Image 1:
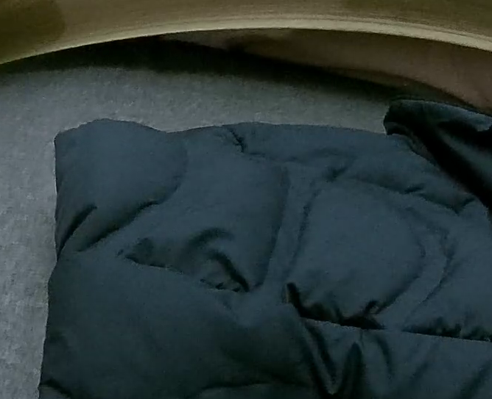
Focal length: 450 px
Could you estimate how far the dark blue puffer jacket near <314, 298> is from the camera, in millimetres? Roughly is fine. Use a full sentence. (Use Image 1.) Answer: Judging by eye, the dark blue puffer jacket near <314, 298> is 124 millimeters from the camera.
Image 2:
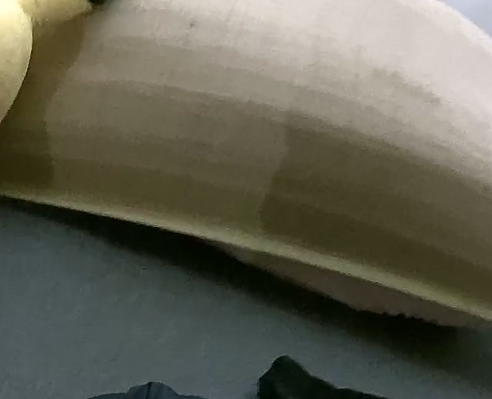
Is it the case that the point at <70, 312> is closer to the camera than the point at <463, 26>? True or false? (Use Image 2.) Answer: True.
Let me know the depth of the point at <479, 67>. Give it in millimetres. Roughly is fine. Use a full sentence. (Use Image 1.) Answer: The point at <479, 67> appears at a camera distance of 411 millimeters.
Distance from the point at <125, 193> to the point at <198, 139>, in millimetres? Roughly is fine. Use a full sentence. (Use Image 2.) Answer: distance from the point at <198, 139> to the point at <125, 193> is roughly 96 millimeters
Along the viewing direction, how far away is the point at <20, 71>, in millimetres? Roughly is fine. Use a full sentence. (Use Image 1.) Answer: The estimated depth of the point at <20, 71> from the camera is 391 millimeters.
